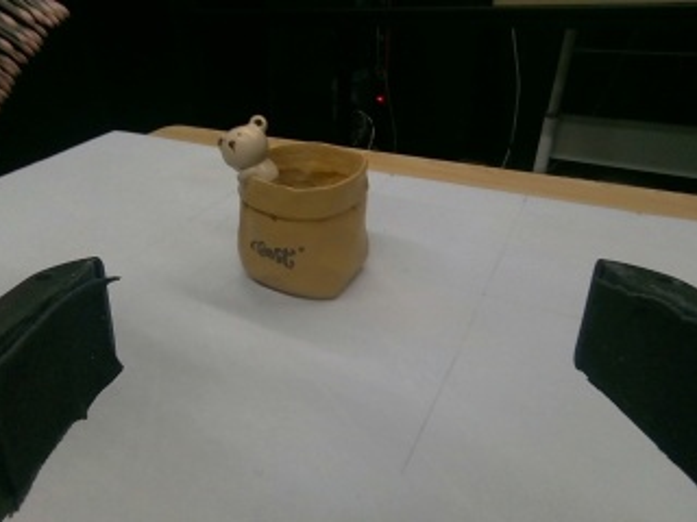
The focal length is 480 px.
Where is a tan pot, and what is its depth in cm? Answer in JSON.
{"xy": [308, 225], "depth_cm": 26.4}
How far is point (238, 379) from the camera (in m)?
0.244
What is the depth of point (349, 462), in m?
0.200
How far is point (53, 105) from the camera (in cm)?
124.3
